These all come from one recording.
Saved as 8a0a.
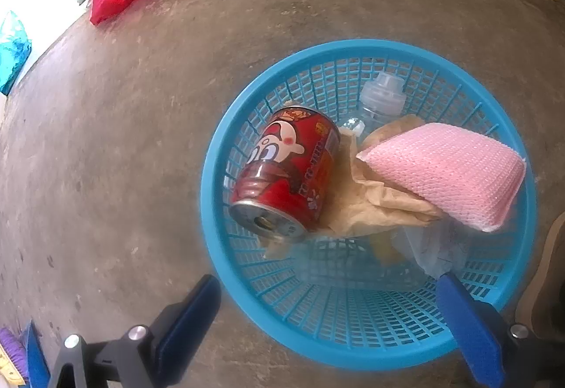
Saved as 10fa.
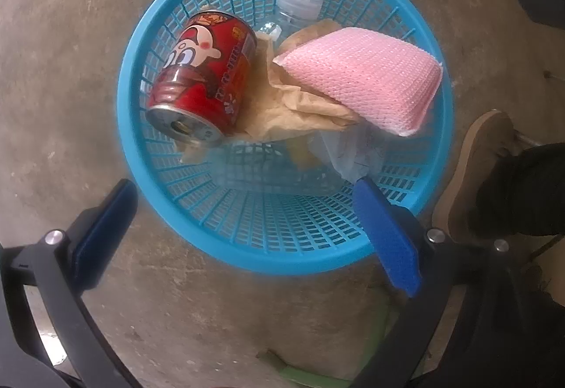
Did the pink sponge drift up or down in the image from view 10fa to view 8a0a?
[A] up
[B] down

[B] down

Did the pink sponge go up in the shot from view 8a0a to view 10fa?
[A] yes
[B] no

[A] yes

